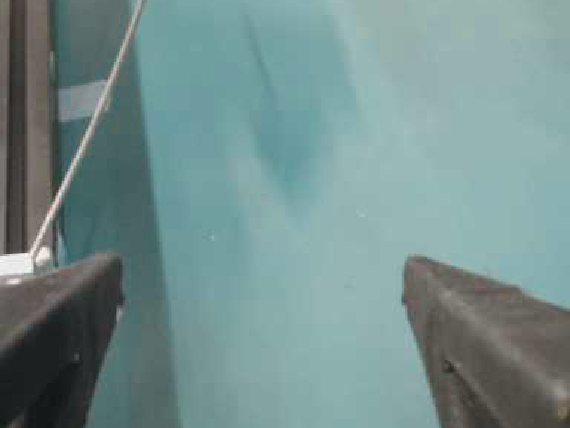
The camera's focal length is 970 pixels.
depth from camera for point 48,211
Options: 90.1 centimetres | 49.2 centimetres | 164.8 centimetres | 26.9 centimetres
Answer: 26.9 centimetres
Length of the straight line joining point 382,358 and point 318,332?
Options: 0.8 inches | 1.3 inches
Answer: 0.8 inches
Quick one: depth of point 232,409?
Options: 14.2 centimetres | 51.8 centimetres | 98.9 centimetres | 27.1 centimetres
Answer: 27.1 centimetres
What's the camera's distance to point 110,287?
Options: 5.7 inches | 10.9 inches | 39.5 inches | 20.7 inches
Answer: 5.7 inches
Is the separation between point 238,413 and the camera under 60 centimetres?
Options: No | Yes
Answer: Yes
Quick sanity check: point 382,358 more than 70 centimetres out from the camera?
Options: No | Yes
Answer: No
